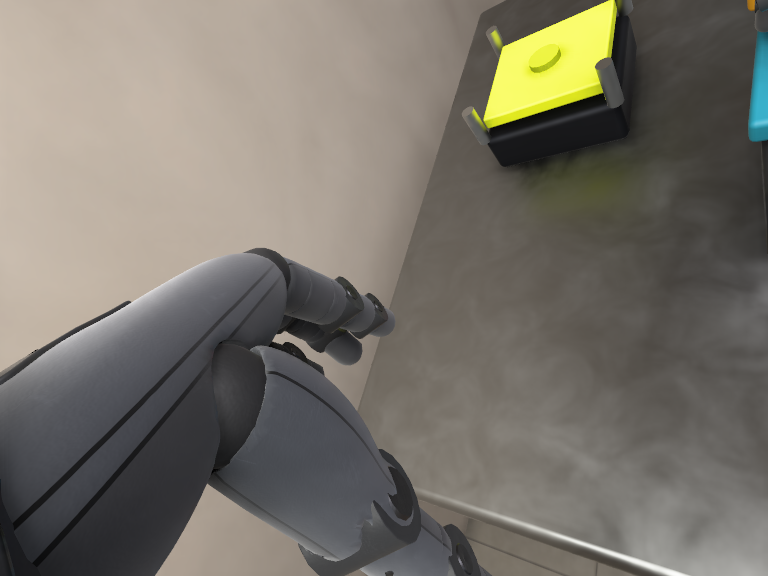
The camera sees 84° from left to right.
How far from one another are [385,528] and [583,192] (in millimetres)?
482

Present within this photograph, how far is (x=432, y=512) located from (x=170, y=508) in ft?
3.988

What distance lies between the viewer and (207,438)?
2.79 inches

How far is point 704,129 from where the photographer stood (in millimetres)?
436

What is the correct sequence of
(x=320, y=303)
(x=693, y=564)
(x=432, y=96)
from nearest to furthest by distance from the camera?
1. (x=320, y=303)
2. (x=693, y=564)
3. (x=432, y=96)

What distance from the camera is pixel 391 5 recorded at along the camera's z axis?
42.81 inches

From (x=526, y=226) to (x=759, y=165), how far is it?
0.213 metres

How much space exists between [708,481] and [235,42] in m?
0.870

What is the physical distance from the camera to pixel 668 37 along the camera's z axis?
20.54 inches

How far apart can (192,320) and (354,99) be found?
98.7 centimetres

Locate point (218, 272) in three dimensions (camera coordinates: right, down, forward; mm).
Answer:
(-41, -4, 105)

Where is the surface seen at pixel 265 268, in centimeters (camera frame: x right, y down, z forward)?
(-3.3, -0.5, 12.0)

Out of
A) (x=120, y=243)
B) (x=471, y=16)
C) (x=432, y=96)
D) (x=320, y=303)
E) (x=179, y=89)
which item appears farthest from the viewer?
(x=471, y=16)

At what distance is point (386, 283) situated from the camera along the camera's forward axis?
1028mm

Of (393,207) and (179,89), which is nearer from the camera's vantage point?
(179,89)

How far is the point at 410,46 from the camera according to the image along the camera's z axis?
1142 millimetres

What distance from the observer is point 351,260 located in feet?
3.092

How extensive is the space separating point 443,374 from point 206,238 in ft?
1.474

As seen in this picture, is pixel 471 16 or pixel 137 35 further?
pixel 471 16

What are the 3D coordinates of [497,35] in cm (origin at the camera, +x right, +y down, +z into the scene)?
(15.1, -33.6, 57.3)

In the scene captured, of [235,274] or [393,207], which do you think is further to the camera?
[393,207]

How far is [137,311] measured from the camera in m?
0.082

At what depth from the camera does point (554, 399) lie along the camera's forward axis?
1.302 ft
